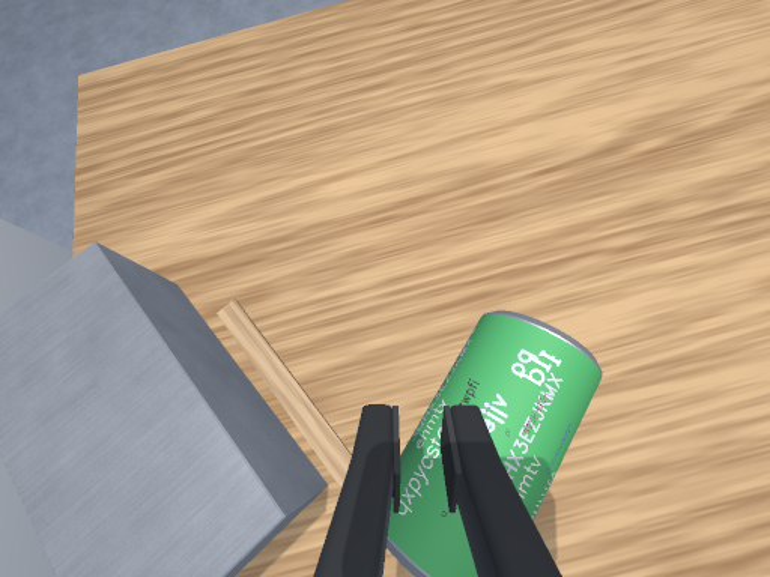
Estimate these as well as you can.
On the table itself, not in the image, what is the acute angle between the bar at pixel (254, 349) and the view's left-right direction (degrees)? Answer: 50 deg.
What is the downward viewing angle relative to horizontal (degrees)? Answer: 71 deg.
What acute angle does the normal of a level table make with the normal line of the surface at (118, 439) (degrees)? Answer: 0 deg.
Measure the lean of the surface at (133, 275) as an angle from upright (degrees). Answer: 0 deg.
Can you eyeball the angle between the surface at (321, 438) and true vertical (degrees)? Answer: 90 deg.
